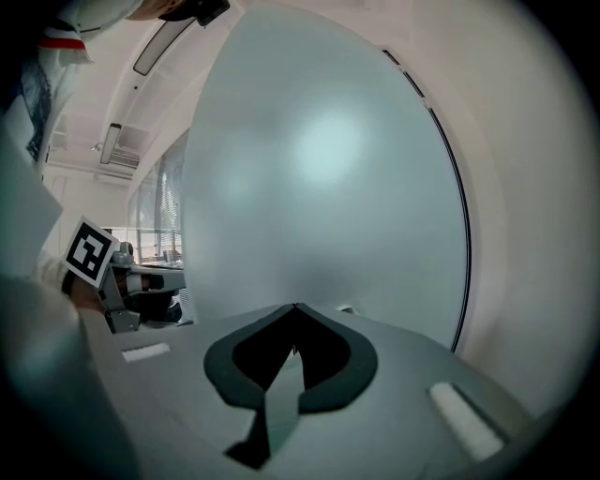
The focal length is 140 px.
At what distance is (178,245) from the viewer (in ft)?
3.21

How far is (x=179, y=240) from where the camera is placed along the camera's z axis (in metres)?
0.97

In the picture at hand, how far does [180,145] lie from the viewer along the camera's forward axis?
3.323 ft

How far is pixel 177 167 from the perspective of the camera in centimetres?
100.8
